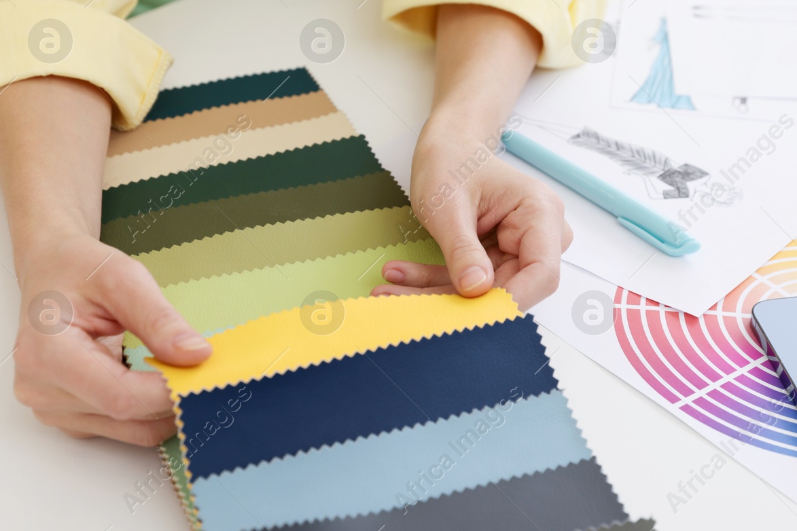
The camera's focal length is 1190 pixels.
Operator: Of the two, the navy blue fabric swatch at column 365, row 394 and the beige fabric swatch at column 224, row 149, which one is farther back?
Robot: the beige fabric swatch
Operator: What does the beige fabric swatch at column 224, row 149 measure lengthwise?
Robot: 0.163 m
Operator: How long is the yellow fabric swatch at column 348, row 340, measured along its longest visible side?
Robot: 0.187 m
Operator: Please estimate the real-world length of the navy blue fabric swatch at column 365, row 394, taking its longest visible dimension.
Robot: 0.188 m
